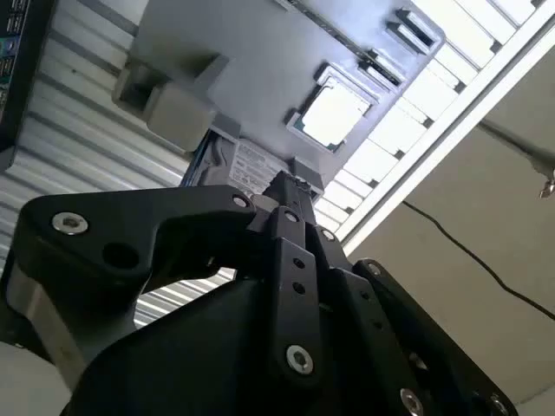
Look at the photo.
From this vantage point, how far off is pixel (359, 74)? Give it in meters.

0.293

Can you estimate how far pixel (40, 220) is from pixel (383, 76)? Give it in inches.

10.6

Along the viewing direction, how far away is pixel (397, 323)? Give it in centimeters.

9.8

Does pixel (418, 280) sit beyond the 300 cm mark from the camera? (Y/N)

N

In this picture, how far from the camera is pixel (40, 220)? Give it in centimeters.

6.5

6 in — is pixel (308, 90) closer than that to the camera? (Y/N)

N

